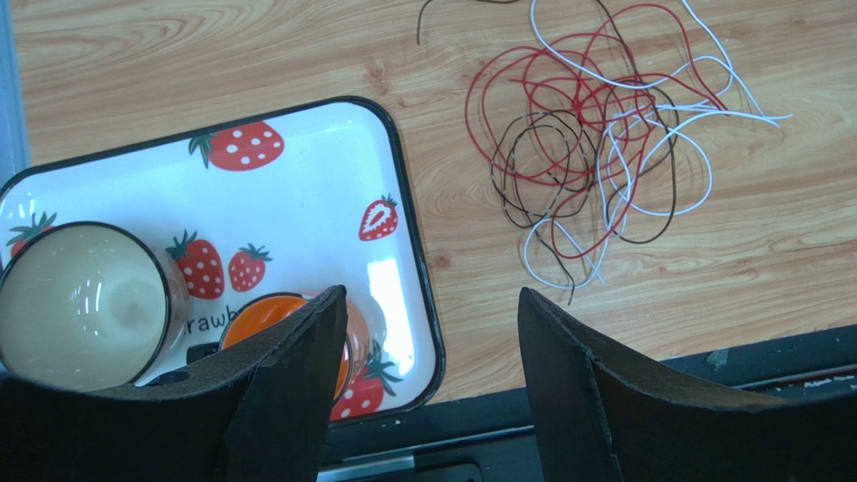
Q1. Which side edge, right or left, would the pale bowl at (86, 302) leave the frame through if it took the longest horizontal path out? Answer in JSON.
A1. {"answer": "right"}

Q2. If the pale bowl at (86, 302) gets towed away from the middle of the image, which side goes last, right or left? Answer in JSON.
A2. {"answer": "right"}

